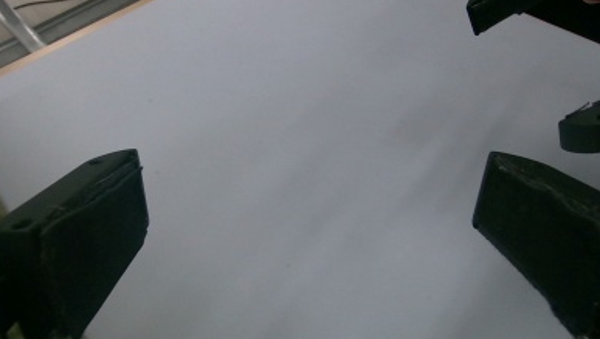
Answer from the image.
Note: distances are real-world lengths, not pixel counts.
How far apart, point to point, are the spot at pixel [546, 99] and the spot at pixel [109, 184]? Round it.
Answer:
Approximately 36 centimeters.
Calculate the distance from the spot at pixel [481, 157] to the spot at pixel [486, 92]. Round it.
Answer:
Approximately 8 centimeters.
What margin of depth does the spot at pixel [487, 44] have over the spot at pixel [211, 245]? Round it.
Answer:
Approximately 12 centimeters.
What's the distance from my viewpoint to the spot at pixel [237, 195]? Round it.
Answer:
Approximately 25 centimeters.
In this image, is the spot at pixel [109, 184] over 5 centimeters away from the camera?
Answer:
Yes.
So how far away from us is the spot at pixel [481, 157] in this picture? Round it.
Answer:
Approximately 27 centimeters.
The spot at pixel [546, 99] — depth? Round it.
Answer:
Approximately 31 centimeters.
